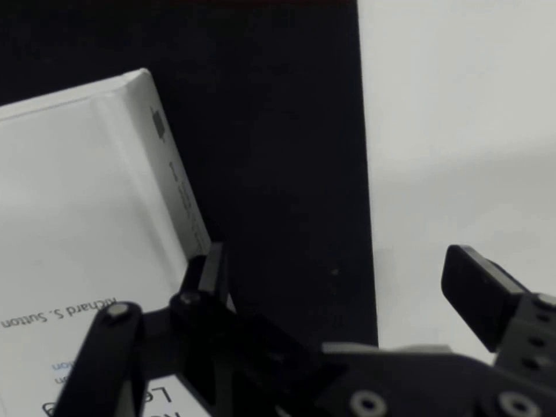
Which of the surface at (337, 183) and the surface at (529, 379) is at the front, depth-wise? the surface at (529, 379)
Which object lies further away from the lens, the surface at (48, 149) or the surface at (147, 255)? the surface at (147, 255)
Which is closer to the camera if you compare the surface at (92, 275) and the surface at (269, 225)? the surface at (92, 275)
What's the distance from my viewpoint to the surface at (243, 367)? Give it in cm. 8.5 cm
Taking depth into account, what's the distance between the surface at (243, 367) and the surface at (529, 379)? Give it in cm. 5.8 cm
